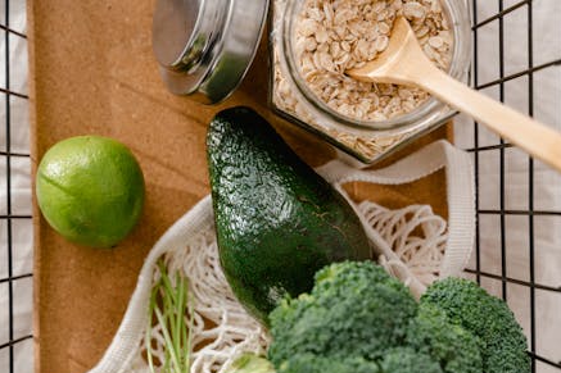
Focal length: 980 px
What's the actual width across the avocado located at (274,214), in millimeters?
68 mm
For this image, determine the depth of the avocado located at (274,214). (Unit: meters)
0.529 m
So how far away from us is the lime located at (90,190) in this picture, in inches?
21.0 in
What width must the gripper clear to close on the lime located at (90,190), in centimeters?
5.9 cm
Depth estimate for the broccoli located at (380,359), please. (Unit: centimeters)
46.7 cm
